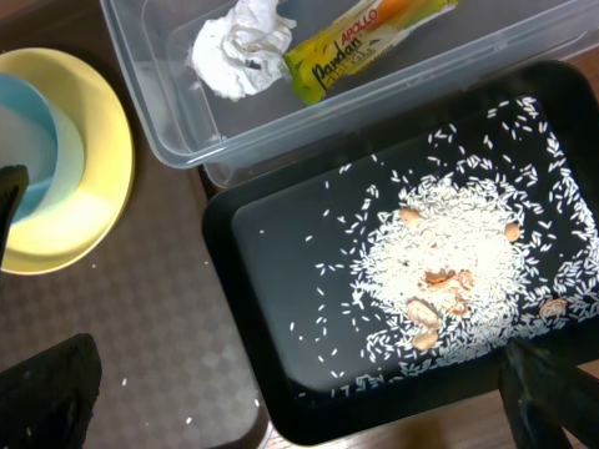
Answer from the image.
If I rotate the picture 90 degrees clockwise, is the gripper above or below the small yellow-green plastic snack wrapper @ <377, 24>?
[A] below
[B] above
B
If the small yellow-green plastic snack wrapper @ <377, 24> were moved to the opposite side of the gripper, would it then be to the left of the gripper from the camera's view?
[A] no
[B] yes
B
